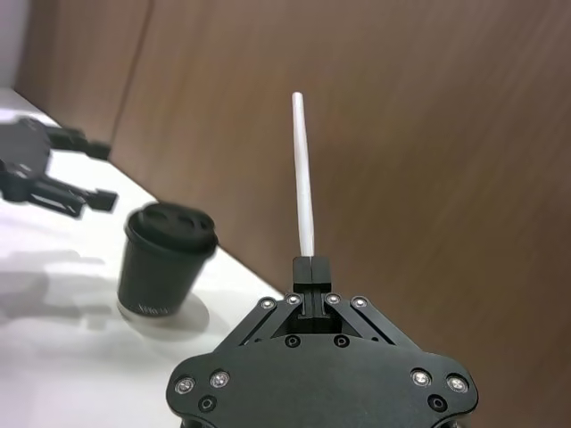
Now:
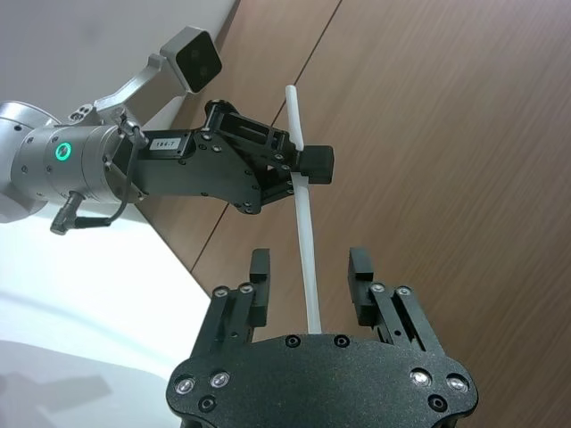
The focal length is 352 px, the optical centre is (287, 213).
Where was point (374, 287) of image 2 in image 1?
on the gripper
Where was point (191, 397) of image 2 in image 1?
on the gripper
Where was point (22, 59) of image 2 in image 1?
out of view
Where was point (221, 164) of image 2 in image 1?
out of view
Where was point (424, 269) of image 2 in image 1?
[348, 104]
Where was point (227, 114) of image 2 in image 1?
moved
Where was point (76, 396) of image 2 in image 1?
out of view
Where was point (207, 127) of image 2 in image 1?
moved
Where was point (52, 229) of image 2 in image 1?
out of view
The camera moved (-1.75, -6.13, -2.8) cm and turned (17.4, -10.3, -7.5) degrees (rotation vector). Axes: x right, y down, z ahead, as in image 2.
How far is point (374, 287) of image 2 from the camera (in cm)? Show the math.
Same point in image 1: it moves with the camera, so can't triangulate
Estimated depth ~ 15.7 cm
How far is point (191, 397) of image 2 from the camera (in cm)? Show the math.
Same point in image 1: it moves with the camera, so can't triangulate
Estimated depth ~ 10.2 cm
